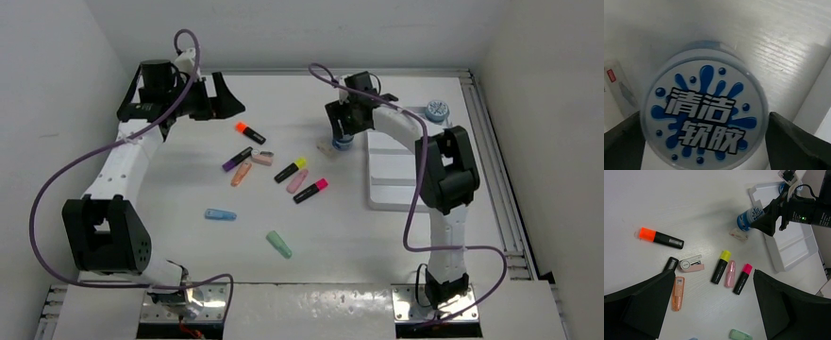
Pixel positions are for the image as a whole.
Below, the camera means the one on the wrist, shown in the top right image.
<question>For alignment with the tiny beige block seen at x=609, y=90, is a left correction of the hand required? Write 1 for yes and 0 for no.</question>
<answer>1</answer>
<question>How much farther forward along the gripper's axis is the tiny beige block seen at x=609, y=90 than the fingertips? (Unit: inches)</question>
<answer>1.0 inches</answer>
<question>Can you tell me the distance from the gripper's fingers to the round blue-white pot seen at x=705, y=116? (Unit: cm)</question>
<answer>1.8 centimetres</answer>
